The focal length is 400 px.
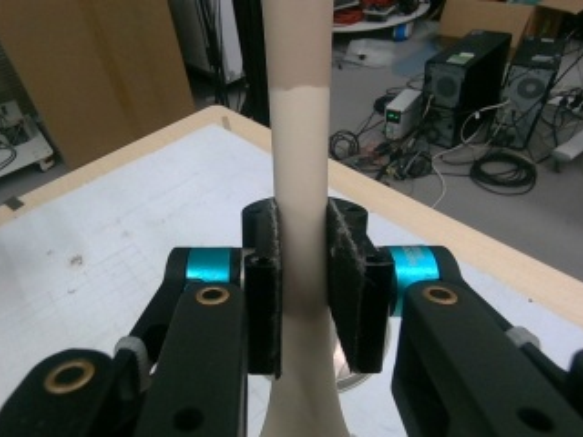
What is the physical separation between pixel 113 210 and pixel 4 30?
1472mm

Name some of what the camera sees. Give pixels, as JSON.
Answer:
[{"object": "pale handle", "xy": [297, 144]}]

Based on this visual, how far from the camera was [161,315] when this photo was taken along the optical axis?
7.1cm

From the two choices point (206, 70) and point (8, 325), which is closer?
point (8, 325)

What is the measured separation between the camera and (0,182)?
6.125 ft

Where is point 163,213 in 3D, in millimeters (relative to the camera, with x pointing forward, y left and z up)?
(569, 189, 7)

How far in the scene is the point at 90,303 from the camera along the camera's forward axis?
457 mm

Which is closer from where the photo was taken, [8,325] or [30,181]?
[8,325]

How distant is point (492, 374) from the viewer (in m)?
0.052

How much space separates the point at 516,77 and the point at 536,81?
0.214 ft

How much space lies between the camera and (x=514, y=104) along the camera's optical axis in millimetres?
1564

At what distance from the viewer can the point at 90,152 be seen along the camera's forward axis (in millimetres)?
1923

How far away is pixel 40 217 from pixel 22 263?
0.327 ft

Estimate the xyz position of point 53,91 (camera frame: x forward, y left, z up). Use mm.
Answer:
(1707, 1078, 575)

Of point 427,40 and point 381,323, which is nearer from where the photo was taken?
point 381,323

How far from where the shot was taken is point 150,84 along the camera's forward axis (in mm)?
1920

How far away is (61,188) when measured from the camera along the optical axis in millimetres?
665

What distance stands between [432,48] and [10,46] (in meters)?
2.316
